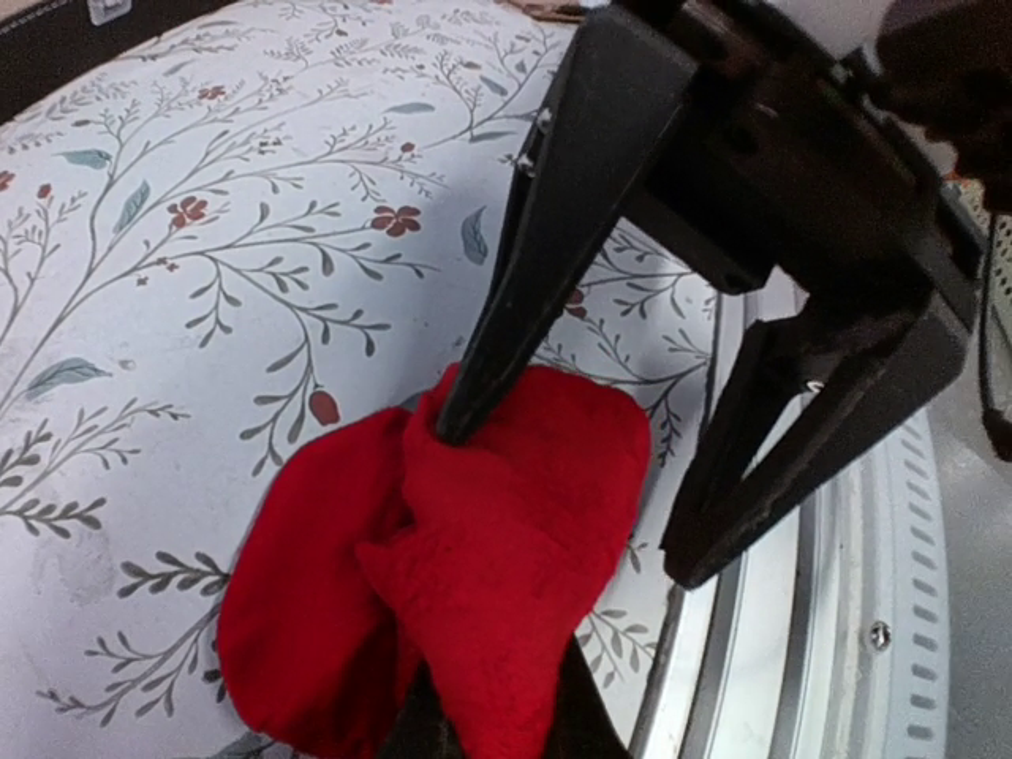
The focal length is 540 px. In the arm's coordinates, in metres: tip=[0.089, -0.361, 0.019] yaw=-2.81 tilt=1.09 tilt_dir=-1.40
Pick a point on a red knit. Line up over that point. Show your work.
Red knit: at (508, 554)
Where the gripper would land: (502, 644)
Gap right in the picture: about -0.008 m
Gap up in the picture: about 0.009 m
Picture right, in the arm's axes = (cos(yaw), sin(yaw)) = (cos(-2.81), sin(-2.81)) = (-0.946, -0.326)
Picture up, in the arm's axes = (-sin(yaw), cos(yaw)) = (0.326, -0.946)
Move = gap right * picture right + gap up * picture up = -0.008 * (-0.946, -0.326) + 0.009 * (0.326, -0.946) = (0.011, -0.006) m
Goal = tip + move = (0.089, -0.361) + (0.011, -0.006) = (0.100, -0.367) m
Length of the move = sqrt(0.011^2 + (-0.006)^2) = 0.013 m
Lined up before moving (within 0.02 m)? 0.013 < 0.02, so yes
